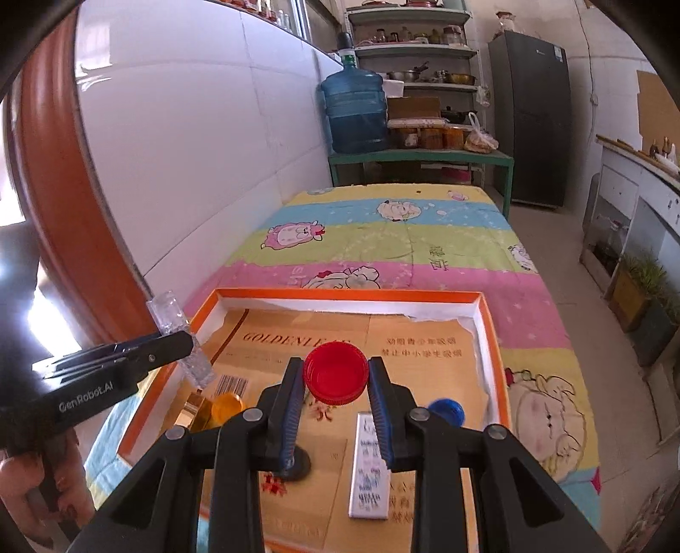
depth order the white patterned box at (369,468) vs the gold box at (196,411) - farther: the gold box
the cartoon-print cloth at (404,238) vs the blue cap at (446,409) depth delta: 22 cm
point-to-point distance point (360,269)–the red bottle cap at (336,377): 24 cm
